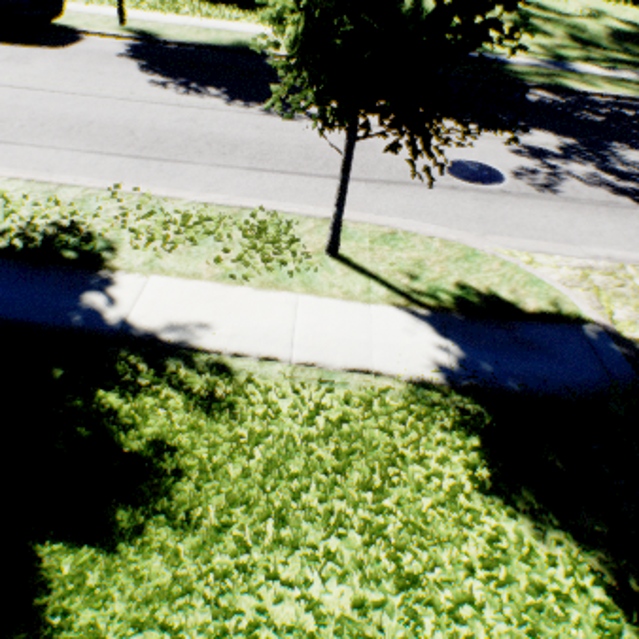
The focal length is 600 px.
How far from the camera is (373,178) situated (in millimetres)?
10133

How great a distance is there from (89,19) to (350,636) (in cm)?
1770

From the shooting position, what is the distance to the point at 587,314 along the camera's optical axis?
752cm

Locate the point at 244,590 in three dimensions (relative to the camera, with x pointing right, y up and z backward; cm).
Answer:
(-50, -171, -426)

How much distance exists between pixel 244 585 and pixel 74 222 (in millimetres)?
5326

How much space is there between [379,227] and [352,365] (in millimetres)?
2943

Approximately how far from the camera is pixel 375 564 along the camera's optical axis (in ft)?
14.8

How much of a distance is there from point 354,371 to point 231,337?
1.32 metres

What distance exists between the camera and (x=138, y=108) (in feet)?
37.7

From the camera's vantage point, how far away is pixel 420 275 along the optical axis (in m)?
7.77

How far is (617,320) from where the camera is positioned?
24.9 ft

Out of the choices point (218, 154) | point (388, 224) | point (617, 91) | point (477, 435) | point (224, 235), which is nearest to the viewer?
point (477, 435)

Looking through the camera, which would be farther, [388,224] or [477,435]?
[388,224]

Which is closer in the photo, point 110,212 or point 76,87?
point 110,212

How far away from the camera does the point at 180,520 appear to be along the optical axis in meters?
4.58

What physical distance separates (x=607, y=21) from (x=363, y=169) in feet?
61.3

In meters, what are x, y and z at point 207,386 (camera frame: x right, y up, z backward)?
(-1.06, -0.58, -5.79)

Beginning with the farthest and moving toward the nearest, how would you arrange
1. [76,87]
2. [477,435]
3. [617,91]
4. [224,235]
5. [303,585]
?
[617,91] → [76,87] → [224,235] → [477,435] → [303,585]

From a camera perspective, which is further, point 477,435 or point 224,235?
point 224,235

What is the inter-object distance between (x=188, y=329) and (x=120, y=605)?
2883 millimetres

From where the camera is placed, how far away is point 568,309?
7568 mm

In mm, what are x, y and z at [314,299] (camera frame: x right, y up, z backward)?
(-69, 278, -7100)

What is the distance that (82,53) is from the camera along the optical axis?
1400cm
